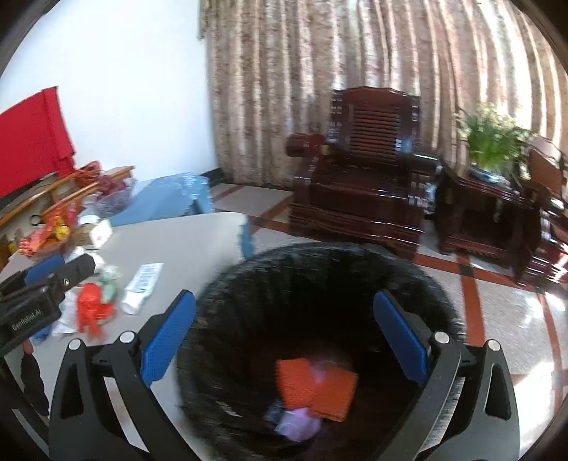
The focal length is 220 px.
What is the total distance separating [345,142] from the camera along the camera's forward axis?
59.47 inches

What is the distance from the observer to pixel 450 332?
181 millimetres

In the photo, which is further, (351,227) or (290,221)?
(290,221)

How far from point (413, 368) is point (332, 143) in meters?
1.663

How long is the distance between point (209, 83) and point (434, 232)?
2.778 m

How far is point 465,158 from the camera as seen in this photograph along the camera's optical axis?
1193mm

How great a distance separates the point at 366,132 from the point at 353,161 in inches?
9.95

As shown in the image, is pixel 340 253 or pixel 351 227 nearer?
pixel 340 253

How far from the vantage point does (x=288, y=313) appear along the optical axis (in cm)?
36.0

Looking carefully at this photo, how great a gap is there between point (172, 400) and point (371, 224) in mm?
1104

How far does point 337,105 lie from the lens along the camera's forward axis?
1.427 meters

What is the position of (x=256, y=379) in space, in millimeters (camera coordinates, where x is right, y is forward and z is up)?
(-48, 305, -249)

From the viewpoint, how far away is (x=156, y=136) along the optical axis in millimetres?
1755

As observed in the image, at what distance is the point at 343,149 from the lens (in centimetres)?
151.6

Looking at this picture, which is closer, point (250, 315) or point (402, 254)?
point (250, 315)

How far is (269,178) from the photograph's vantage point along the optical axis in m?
2.243

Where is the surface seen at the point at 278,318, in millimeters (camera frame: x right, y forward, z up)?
(-11, 357, -149)

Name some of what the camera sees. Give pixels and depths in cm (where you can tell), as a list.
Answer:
- purple mask (298, 422)
- black-lined trash bin (248, 283): 31.5 cm
- potted plant (493, 142)
